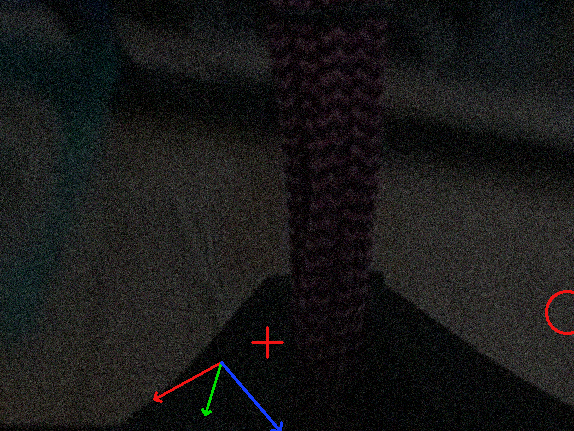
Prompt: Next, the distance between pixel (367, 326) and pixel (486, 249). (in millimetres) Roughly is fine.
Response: As the crow flies, pixel (367, 326) to pixel (486, 249) is 408 mm.

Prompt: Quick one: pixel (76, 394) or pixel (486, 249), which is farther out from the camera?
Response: Seen from the camera, of pixel (486, 249) and pixel (76, 394) the further one is pixel (486, 249).

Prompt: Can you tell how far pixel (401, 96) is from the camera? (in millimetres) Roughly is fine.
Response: The camera's distance to pixel (401, 96) comes out to 615 mm.

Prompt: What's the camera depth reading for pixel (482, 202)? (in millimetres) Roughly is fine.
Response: Pixel (482, 202) appears at a camera distance of 519 mm.

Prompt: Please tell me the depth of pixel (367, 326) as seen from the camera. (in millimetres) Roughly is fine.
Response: The range from the camera to pixel (367, 326) is 84 mm.

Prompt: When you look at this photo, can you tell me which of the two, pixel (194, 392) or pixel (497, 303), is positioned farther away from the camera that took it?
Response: Of pixel (194, 392) and pixel (497, 303), the one sitting further away is pixel (497, 303).

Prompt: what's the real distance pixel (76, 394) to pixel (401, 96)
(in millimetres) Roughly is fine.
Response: The segment joining pixel (76, 394) and pixel (401, 96) has a length of 441 mm.

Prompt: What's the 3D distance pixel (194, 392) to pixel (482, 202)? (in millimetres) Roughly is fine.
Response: As the crow flies, pixel (194, 392) to pixel (482, 202) is 487 mm.

